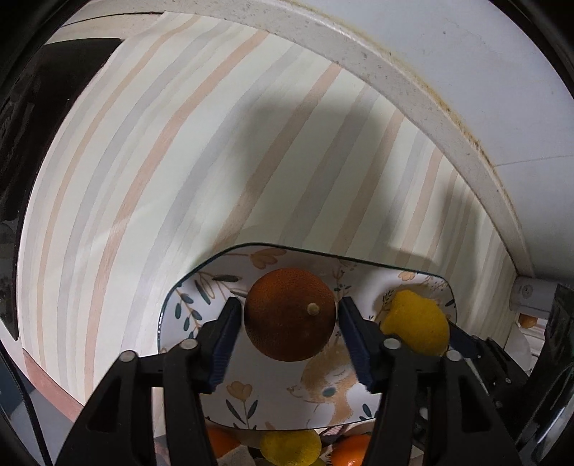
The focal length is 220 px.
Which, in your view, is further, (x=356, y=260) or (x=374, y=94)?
(x=374, y=94)

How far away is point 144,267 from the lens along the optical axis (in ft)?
0.456

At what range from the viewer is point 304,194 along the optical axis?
162 millimetres

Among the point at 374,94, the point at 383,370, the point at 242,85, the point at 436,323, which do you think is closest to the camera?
the point at 383,370

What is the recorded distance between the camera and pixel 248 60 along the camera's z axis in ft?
0.470

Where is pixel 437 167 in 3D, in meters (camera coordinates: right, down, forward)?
(0.164, -0.084, 0.193)

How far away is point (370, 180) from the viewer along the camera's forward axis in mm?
174

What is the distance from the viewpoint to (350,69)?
0.520ft

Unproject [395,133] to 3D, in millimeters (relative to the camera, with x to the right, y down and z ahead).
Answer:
(104, -108, 178)

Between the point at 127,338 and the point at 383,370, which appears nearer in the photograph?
the point at 383,370

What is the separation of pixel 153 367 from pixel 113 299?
0.375 ft

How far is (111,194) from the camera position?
128 millimetres

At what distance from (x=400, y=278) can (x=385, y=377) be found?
0.372 ft

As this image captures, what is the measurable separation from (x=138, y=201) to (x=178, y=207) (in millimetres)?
35

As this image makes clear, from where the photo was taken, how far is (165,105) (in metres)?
0.132

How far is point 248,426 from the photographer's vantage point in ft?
0.444

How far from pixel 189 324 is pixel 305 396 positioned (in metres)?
0.120
